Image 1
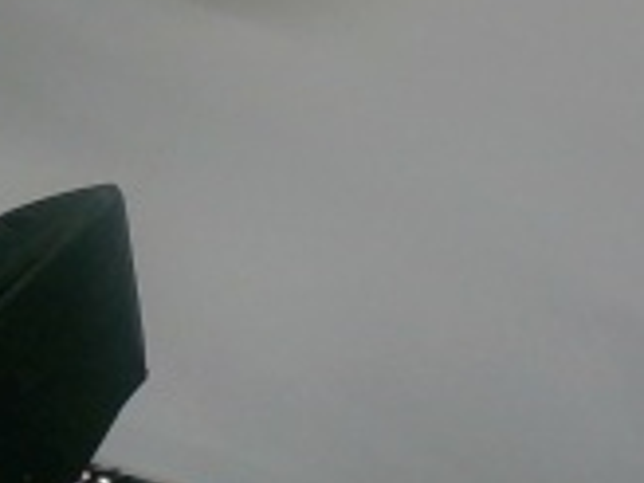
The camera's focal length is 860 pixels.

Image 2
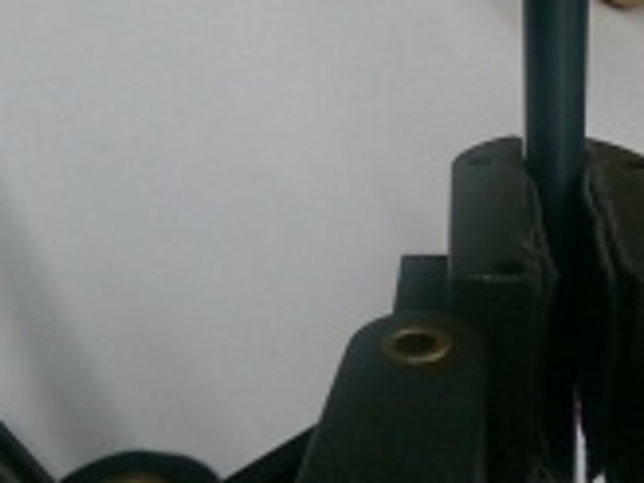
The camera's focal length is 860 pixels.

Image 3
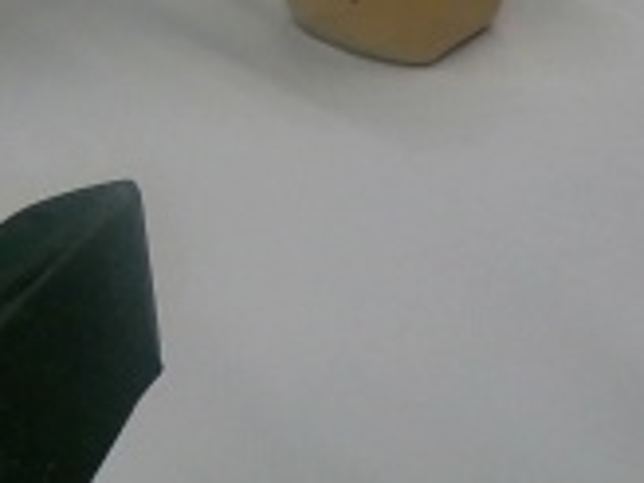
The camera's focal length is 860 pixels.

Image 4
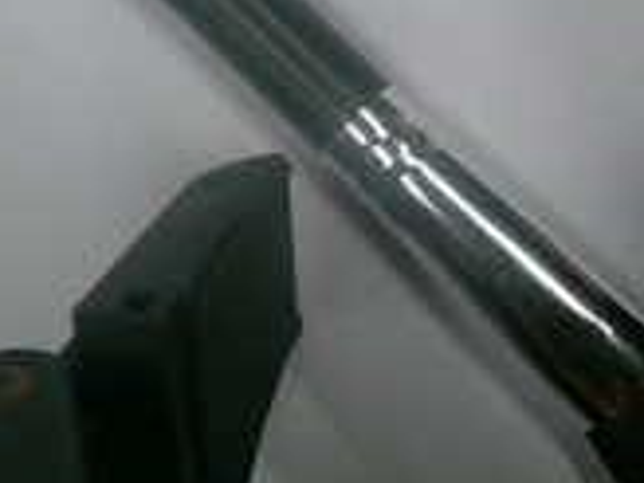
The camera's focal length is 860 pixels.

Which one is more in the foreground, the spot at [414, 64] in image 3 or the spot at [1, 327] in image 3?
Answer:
The spot at [1, 327] in image 3
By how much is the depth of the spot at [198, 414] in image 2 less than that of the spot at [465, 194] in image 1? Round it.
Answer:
7 centimetres
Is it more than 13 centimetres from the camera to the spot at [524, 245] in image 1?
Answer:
Yes
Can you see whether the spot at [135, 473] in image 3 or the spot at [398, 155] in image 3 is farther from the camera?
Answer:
The spot at [398, 155] in image 3
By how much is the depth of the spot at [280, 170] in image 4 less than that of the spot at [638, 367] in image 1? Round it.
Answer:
7 centimetres
